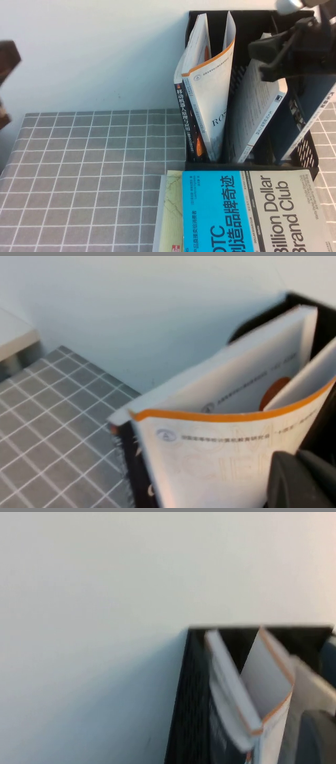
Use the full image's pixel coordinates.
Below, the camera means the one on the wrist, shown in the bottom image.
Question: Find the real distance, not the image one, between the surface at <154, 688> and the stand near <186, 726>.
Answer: 73 millimetres

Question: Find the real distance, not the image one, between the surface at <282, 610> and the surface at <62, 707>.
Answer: 370 millimetres

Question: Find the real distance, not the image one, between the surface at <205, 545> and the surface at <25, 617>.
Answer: 249 millimetres

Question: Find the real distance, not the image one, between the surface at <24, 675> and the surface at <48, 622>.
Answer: 75 millimetres

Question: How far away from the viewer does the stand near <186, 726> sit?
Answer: 605 millimetres

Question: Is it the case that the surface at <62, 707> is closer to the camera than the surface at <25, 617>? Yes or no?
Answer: No

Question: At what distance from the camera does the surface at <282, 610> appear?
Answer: 665 millimetres

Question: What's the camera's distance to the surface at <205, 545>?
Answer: 552 millimetres

